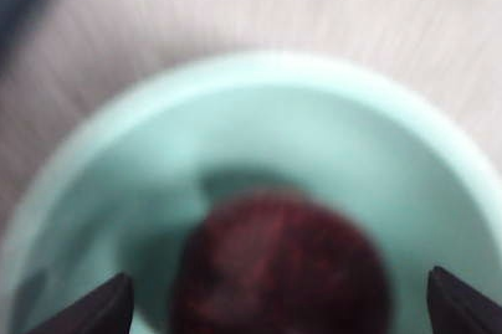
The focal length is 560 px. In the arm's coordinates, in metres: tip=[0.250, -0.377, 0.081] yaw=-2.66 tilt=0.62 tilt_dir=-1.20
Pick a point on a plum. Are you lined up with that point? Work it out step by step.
Plum: at (280, 311)
Where the gripper would land, going straight down: (287, 286)
Offset right in the image ≈ -0.001 m
Offset up in the image ≈ -0.005 m
Image right, in the arm's axes = (cos(yaw), sin(yaw)) = (cos(-2.66), sin(-2.66)) = (-0.886, -0.463)
Image up, in the arm's axes = (-sin(yaw), cos(yaw)) = (0.463, -0.886)
Move = offset right * image right + offset up * image up = -0.001 * (-0.886, -0.463) + (-0.005) * (0.463, -0.886) = (-0.001, 0.005) m
Goal = tip + move = (0.250, -0.377) + (-0.001, 0.005) = (0.249, -0.372) m
Length of the move = sqrt((-0.001)^2 + 0.005^2) = 0.005 m
Lined up (within 0.02 m)? 0.005 < 0.02, so yes
